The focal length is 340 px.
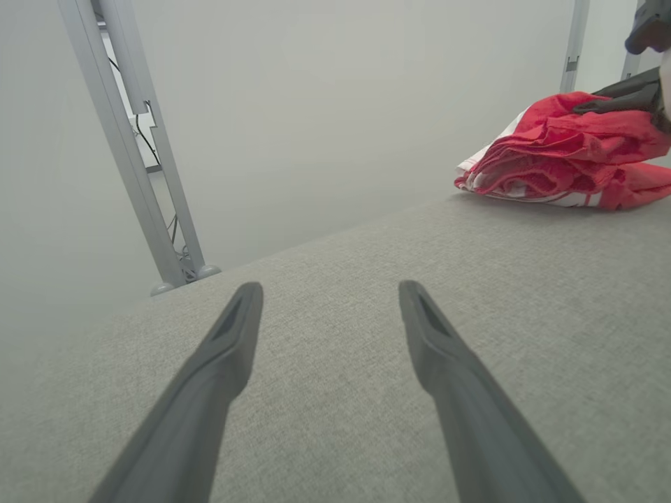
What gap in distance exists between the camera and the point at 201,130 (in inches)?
19.95

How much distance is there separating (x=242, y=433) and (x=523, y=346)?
14.5 centimetres

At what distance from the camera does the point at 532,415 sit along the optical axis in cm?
14.0

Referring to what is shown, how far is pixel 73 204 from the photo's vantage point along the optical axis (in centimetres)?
44.4

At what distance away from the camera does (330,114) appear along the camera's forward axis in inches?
23.58

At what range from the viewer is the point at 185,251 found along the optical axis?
0.56 meters

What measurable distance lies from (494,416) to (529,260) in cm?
22.4

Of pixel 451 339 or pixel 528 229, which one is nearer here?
pixel 451 339

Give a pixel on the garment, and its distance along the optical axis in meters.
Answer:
[571,157], 0.289 meters

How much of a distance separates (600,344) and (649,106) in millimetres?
243

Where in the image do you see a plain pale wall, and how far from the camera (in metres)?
[343,104], 0.603 metres

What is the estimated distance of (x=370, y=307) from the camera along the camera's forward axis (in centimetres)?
22.2

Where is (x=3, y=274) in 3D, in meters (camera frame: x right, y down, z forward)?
(-0.428, 0.029, 0.425)

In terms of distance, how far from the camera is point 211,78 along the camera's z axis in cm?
49.0

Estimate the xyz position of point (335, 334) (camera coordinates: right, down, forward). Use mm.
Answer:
(0, 49, 201)

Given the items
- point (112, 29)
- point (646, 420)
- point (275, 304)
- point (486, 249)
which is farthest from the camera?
point (112, 29)

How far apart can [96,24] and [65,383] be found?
42.6 centimetres

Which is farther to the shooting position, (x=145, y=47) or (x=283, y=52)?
(x=283, y=52)

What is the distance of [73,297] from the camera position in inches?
18.88
